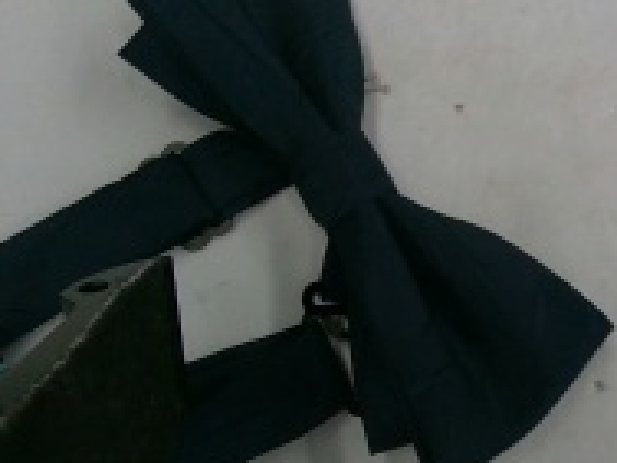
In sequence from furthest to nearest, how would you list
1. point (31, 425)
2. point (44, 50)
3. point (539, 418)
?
1. point (44, 50)
2. point (539, 418)
3. point (31, 425)

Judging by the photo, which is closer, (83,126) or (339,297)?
(339,297)

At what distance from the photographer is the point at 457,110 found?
0.533 feet

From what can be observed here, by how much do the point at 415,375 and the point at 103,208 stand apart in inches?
2.90

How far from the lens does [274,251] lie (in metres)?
0.154

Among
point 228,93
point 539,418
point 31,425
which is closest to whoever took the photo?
point 31,425

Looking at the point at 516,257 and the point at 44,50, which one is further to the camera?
the point at 44,50

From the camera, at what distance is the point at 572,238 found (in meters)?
0.150

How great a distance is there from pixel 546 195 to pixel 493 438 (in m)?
0.057

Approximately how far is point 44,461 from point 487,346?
84 millimetres

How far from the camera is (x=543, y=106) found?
0.161 metres

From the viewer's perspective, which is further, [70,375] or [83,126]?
[83,126]

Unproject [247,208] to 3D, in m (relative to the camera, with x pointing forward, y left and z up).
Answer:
(0.158, 0.012, 0.005)

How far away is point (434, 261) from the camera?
0.133 m

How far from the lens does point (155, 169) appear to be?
0.514 feet

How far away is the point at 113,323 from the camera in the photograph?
0.281ft

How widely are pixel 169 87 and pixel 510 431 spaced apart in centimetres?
10.1

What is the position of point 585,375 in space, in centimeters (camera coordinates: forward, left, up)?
(14.0, -5.7, -3.0)

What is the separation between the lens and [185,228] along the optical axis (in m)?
0.153

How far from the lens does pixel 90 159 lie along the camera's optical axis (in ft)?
0.539

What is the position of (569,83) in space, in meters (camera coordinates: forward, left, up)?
(0.163, -0.062, 0.035)

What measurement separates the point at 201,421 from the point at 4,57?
9.7 cm
